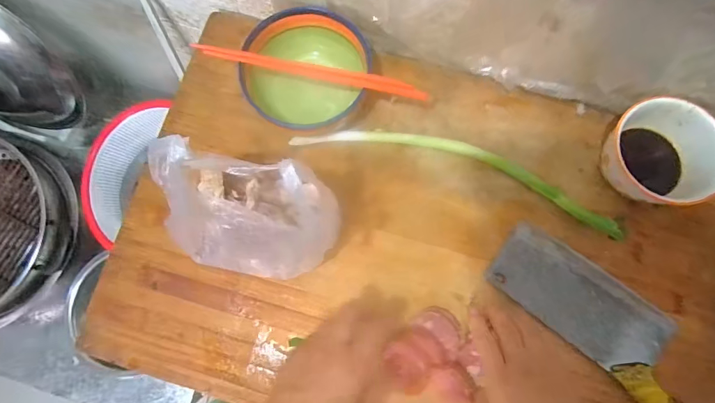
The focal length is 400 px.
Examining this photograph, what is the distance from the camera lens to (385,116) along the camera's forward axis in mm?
479

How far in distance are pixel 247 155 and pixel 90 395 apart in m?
0.61

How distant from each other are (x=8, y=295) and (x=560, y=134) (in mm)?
843

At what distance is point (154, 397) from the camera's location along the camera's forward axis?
0.72 meters

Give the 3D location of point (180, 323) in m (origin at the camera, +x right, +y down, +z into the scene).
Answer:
(-0.191, 0.132, 0.430)

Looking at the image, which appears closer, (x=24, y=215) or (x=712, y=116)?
(x=712, y=116)

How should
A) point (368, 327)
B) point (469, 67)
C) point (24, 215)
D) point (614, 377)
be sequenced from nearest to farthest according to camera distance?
point (368, 327)
point (614, 377)
point (469, 67)
point (24, 215)

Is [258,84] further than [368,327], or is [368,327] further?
[258,84]

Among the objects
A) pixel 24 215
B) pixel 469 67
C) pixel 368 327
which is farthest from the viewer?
pixel 24 215

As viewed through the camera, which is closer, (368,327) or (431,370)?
(368,327)

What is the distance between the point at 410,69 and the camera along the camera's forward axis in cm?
49.1

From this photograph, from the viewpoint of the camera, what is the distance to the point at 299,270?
0.40m

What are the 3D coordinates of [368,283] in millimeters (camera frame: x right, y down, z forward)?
(12, 89, 433)

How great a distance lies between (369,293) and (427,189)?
13.4 cm

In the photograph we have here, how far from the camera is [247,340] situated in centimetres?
42.9

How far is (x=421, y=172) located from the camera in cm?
46.1

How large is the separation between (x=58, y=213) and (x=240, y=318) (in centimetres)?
50.1

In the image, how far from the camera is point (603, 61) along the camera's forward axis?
1.282 feet

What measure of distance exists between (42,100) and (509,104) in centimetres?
81.4

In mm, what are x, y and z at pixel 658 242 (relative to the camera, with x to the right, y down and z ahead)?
(326, 45, 432)

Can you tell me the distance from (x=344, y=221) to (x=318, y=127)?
11.0 cm

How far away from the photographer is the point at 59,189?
724mm

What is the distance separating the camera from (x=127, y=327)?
16.93 inches
